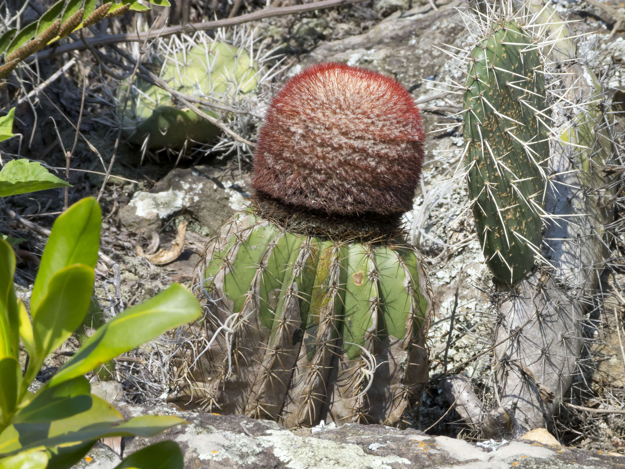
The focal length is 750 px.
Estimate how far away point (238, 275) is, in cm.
53.1
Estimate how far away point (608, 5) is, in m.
0.803
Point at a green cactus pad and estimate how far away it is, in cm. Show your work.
Pixel: (506, 147)
Endpoints: (504, 23), (510, 282)
Size in the image = √((510 - 504)² + (282 - 23)²) = 259 px
Actual size ≈ 19.3 cm
Depth = focal length · actual size / size in the image = 750 · 19.3 / 259 = 55.9 cm
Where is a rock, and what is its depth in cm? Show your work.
Pixel: (190, 197)
Endpoints: (120, 213), (249, 183)
Size in the image = √((249 - 120)² + (213 - 183)²) = 132 px
Actual size ≈ 14.3 cm
Depth = focal length · actual size / size in the image = 750 · 14.3 / 132 = 81.2 cm
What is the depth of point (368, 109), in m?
0.525
